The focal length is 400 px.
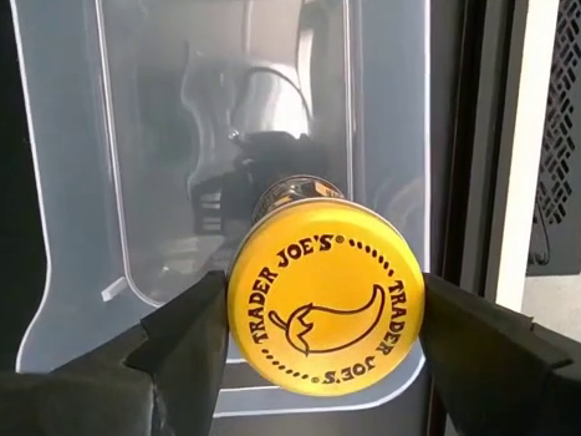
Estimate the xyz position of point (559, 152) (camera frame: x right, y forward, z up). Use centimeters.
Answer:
(31.6, 47.6, 7.7)

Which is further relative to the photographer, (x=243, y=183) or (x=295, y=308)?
(x=243, y=183)

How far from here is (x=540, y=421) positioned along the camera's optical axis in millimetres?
63

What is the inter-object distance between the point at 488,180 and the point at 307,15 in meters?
0.122

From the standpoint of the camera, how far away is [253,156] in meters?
0.207

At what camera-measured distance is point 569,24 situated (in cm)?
45.0

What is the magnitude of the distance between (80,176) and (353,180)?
0.466ft

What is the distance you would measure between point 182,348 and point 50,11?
20.1 centimetres

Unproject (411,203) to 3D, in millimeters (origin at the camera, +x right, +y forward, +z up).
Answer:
(64, 214, 8)

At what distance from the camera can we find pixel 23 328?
214 mm

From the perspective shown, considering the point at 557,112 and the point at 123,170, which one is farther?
the point at 557,112

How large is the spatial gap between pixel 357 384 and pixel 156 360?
0.188 feet

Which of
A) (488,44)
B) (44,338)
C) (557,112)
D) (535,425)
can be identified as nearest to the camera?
(535,425)

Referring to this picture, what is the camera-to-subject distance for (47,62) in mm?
198

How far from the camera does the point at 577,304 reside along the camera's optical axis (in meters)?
1.098

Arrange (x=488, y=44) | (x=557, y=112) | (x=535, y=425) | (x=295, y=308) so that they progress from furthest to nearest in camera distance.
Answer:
(x=557, y=112) → (x=488, y=44) → (x=295, y=308) → (x=535, y=425)

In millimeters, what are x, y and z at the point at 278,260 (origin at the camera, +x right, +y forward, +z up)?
(-3, 93, -10)

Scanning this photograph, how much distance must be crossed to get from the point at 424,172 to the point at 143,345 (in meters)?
0.179

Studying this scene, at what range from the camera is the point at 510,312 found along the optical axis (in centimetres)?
8.1

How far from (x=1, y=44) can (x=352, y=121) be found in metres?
0.179

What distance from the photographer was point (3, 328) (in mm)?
213

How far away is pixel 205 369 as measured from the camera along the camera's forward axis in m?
0.086
